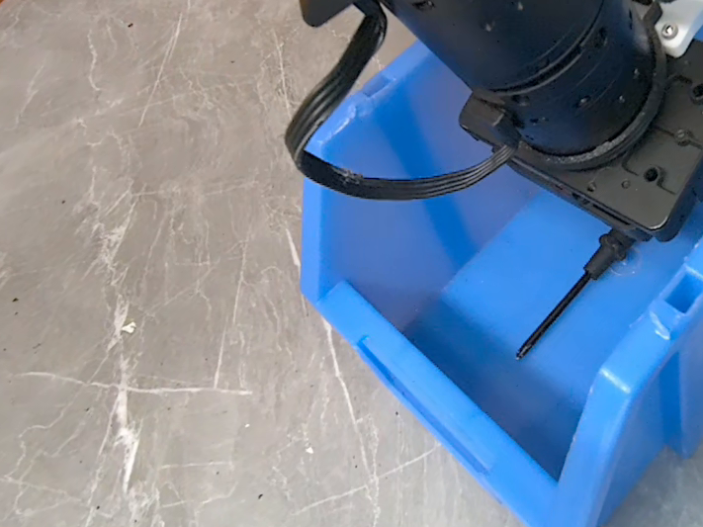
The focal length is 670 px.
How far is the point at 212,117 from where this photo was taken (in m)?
0.490

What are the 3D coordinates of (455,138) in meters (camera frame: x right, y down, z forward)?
(0.045, -0.051, 0.288)

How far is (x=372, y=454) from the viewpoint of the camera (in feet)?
1.016

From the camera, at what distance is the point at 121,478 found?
362 mm

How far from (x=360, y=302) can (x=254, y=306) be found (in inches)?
4.57

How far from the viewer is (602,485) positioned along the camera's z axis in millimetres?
180

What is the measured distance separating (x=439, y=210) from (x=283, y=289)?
11.0cm

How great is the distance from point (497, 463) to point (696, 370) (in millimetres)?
72

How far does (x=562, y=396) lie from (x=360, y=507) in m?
0.094

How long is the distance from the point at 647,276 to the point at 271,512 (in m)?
0.190

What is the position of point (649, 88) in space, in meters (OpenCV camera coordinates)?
(0.096, -0.054, 0.200)

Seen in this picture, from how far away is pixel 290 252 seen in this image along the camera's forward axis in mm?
394

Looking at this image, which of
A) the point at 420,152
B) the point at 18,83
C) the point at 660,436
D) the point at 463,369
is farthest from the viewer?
the point at 18,83

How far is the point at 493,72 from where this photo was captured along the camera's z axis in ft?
0.580

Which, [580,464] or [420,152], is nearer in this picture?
[580,464]

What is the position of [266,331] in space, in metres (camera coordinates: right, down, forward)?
(-0.037, 0.031, 0.371)

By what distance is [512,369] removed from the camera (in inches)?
11.67

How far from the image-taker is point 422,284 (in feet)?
1.062

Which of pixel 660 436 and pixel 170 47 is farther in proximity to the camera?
pixel 170 47

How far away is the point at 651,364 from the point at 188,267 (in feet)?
1.003

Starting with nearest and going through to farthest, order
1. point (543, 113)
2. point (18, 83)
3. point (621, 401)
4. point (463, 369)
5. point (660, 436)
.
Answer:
point (621, 401) < point (543, 113) < point (660, 436) < point (463, 369) < point (18, 83)

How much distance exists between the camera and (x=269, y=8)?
54.1cm

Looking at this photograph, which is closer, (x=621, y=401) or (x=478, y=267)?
(x=621, y=401)
